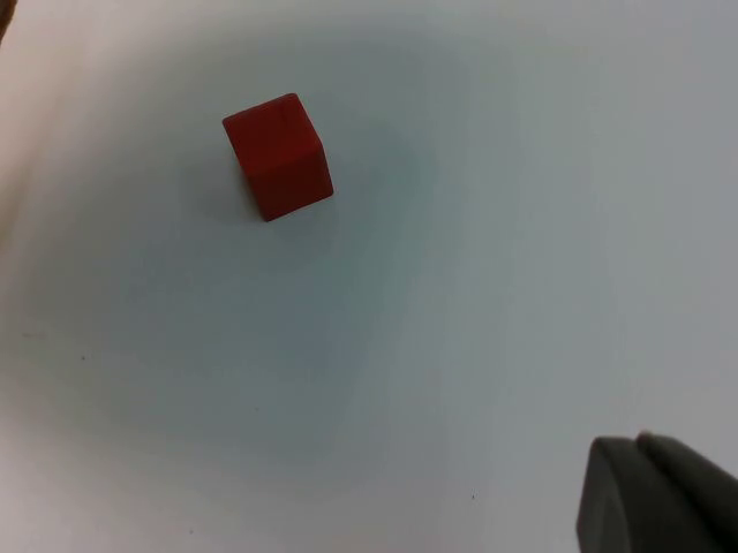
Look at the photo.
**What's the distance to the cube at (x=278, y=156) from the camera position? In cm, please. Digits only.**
41.2

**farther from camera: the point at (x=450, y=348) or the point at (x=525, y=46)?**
point at (x=525, y=46)

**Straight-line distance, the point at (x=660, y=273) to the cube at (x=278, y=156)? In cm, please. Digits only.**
23.4

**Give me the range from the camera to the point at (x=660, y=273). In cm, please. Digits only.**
41.5

